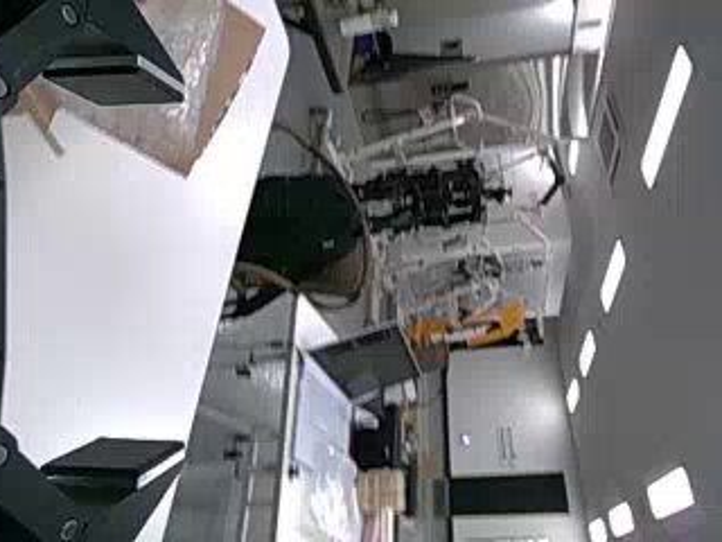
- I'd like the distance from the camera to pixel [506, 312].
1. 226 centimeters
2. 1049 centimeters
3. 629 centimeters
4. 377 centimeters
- 3
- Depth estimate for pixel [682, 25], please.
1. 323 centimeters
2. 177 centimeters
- 1
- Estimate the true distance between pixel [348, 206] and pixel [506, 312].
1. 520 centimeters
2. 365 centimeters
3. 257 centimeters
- 1
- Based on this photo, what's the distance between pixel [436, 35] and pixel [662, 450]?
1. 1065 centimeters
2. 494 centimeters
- 2
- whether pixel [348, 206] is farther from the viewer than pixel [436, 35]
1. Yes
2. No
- 2
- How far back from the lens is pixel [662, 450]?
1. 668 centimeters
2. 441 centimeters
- 2
